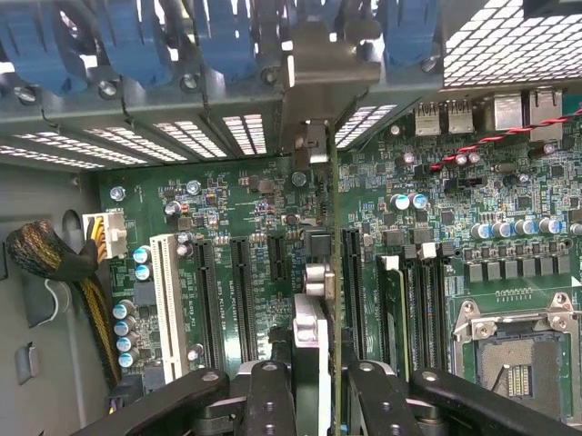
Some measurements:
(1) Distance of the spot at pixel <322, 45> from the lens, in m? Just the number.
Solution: 0.084
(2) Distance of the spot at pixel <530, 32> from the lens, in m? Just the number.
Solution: 0.111
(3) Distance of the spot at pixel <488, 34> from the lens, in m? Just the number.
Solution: 0.112
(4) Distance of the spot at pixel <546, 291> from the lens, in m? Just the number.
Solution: 0.209
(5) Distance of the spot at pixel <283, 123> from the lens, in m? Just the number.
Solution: 0.116
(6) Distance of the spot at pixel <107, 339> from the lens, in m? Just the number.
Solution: 0.194
